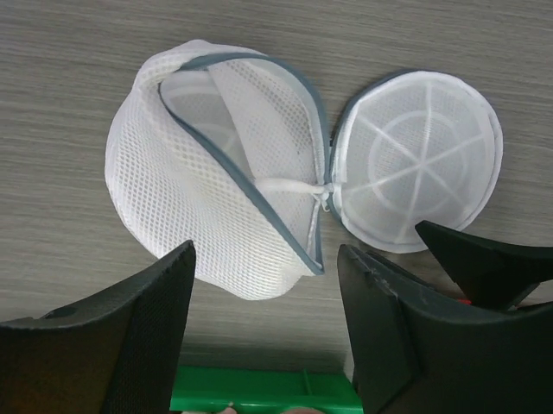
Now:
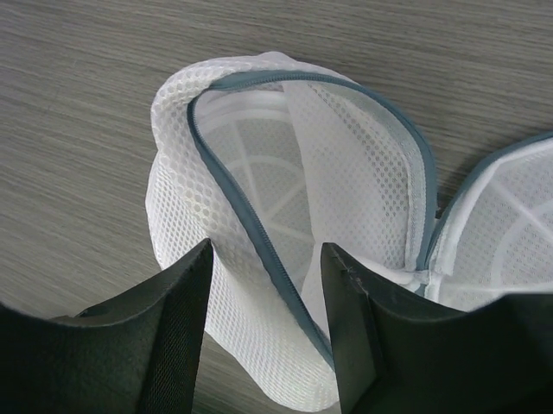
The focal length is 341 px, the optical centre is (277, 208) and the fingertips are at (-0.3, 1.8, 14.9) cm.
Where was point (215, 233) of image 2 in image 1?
[205, 180]
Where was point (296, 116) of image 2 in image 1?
[222, 87]
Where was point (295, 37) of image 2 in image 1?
[203, 27]
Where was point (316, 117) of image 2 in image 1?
[237, 86]
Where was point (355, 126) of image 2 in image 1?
[266, 89]
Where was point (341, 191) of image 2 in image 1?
[266, 137]
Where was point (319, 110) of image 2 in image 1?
[238, 81]
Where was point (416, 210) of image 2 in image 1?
[317, 142]
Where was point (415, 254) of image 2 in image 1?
[322, 173]
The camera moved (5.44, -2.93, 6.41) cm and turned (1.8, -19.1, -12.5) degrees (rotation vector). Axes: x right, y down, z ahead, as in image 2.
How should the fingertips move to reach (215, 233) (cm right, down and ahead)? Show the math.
In image 1: (205, 180)
Lens distortion: small
With the camera's turn undone = (205, 180) rotated by (-1.8, 19.1, 12.5) degrees = (326, 189)
Shift in x = 326 - 215 = 111 px
Pixels from centre = 326 - 277 = 49 px
Depth = (focal length × move right - pixels from centre × move ahead) / shift = (341 × 5.44 - 49 × 6.41) / 111 = (1855.04 - 314.09) / 111 = 1540.95 / 111 = 13.9 cm
Right of the camera = (x - centre x) × depth / focal length = (215 - 277) × 13.9 / 341 = -2.5 cm
Down from the camera = (y - centre y) × depth / focal length = (233 - 208) × 13.9 / 341 = 1.0 cm
Offset = (right, down, depth) - fingertips = (-2.5, 1.0, 13.9) - (-0.3, 1.8, 14.9) = (-2.2, -0.8, -1.0) cm
Between the fingers? maybe
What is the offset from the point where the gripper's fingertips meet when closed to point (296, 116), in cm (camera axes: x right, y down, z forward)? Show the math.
In image 1: (222, 87)
Lens distortion: small
With the camera's turn undone = (222, 87) rotated by (-1.8, 19.1, 12.5) degrees = (363, 101)
Shift in x = 363 - 296 = 67 px
Pixels from centre = 363 - 277 = 86 px
Depth = (focal length × move right - pixels from centre × move ahead) / shift = (341 × 5.44 - 86 × 6.41) / 67 = (1855.04 - 551.26) / 67 = 1303.78 / 67 = 19.5 cm
Right of the camera = (x - centre x) × depth / focal length = (296 - 277) × 19.5 / 341 = 1.1 cm
Down from the camera = (y - centre y) × depth / focal length = (116 - 208) × 19.5 / 341 = -5.3 cm
Offset = (right, down, depth) - fingertips = (1.1, -5.3, 19.5) - (-0.3, 1.8, 14.9) = (1.4, -7.1, 4.6) cm
Between the fingers? no
